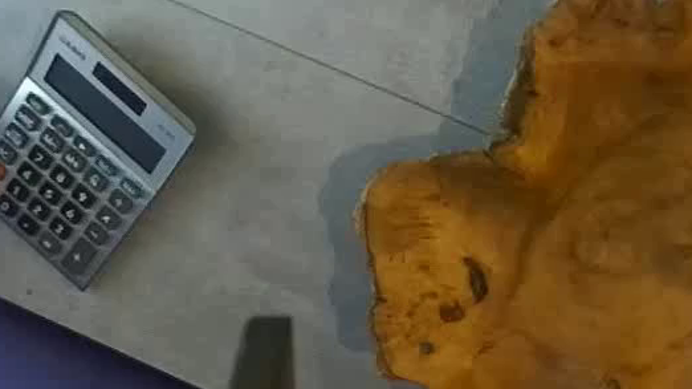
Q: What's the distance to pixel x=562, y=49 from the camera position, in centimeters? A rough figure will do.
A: Approx. 45 centimeters.
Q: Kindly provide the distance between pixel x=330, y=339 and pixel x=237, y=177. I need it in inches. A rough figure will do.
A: Approx. 4 inches.
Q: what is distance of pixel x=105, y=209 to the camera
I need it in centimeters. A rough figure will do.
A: Approx. 57 centimeters.
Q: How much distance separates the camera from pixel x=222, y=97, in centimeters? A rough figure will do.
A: Approx. 56 centimeters.
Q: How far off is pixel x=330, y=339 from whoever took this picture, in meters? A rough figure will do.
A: Approx. 0.59 meters.
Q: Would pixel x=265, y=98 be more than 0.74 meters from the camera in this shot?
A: No.
